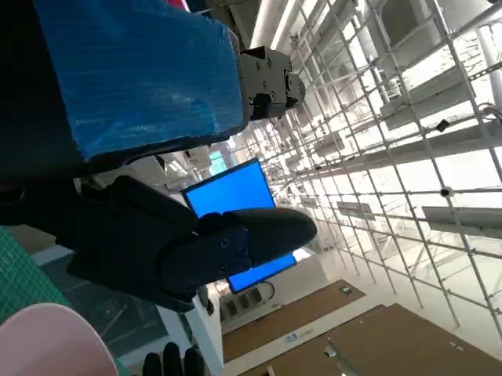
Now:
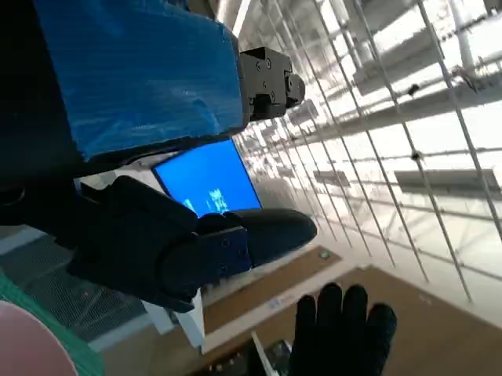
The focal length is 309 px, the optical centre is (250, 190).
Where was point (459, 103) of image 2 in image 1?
[492, 139]
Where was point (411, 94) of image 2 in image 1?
[440, 129]
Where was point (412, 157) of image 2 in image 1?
[441, 192]
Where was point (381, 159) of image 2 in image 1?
[408, 193]
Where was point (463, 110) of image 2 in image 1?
[496, 147]
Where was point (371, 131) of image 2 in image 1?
[398, 165]
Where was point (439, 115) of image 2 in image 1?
[470, 151]
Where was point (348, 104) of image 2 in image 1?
[375, 137]
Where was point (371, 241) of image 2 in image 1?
[396, 278]
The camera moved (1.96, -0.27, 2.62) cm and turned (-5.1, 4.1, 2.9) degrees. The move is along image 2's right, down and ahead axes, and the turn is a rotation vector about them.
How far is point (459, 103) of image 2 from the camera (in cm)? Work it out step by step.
Same point in image 1: (492, 139)
Lens distortion: small
Without the rotation = (492, 139) rotated by (5.1, -4.1, -2.9) degrees = (459, 102)
Shift in y = 102 − 103 = -1 px, too small to triangulate
Depth by eye ≈ 238.0 cm
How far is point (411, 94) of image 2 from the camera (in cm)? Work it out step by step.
Same point in image 1: (440, 129)
Lens distortion: small
Without the rotation = (440, 129) rotated by (5.1, -4.1, -2.9) degrees = (411, 94)
Shift in x = 411 − 411 = 0 px, too small to triangulate
Depth by eye ≈ 273.5 cm
